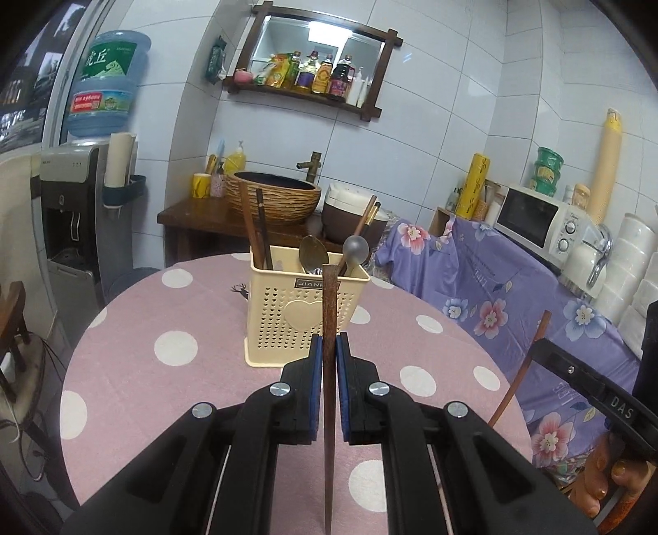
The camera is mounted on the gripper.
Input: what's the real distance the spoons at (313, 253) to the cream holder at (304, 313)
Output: 7.4 cm.
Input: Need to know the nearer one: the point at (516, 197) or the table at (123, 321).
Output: The table at (123, 321).
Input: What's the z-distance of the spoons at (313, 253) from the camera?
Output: 31.3 cm.
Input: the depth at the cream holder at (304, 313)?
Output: 29.6 cm.
